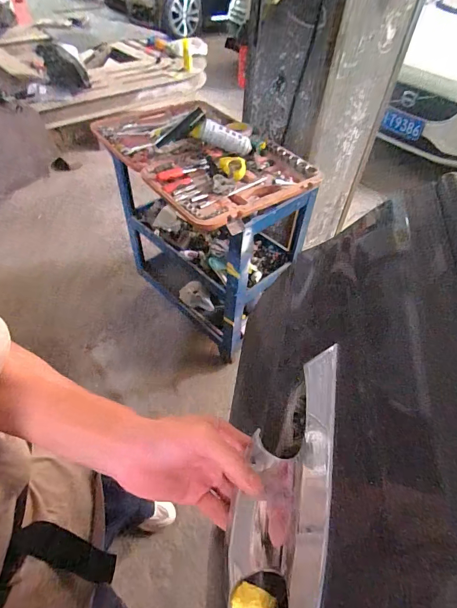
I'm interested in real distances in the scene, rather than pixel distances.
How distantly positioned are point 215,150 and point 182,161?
0.372 feet

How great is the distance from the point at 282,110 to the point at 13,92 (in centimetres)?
193.5

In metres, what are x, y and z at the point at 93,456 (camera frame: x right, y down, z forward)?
(-0.115, 0.130, 0.297)

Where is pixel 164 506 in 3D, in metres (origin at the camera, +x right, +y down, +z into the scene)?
(-0.211, 0.669, 1.148)

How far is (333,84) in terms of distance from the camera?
110.0 cm

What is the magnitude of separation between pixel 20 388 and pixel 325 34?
1169 millimetres

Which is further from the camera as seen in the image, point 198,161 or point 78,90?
point 78,90

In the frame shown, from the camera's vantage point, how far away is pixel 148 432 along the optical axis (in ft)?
0.970

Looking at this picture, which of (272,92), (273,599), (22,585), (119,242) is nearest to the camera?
(273,599)

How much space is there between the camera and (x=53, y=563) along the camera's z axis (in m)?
0.374

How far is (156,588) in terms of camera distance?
1.101 m

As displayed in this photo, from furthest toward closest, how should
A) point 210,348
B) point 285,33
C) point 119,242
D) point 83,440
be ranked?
point 119,242
point 210,348
point 285,33
point 83,440

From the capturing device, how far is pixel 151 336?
1786 mm

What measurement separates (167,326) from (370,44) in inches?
53.21

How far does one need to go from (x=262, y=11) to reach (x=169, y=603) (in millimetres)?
1815

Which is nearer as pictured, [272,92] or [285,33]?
[285,33]

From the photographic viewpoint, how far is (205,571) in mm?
1128

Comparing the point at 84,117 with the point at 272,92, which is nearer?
the point at 272,92

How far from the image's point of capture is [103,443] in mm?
294

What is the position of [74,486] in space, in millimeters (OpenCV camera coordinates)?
(-194, 232, 443)

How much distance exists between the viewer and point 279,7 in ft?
3.218

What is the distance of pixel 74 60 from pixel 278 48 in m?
1.734

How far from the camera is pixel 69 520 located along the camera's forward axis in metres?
0.415
